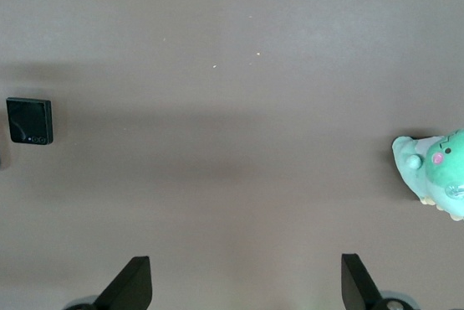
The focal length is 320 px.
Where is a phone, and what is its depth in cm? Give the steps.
Location: (29, 120)
Edges: (29, 99), (29, 143)
Span in pixels = 143 - 99 = 44 px
Actual span ~ 8.3 cm
Depth = focal length * actual span / span in pixels = 320 * 8.3 / 44 = 60.4 cm
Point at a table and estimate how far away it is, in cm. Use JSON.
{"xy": [247, 270], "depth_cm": 66.5}
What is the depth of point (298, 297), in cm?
67.7
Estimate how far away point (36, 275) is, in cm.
68.5
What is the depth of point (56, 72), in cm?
58.3
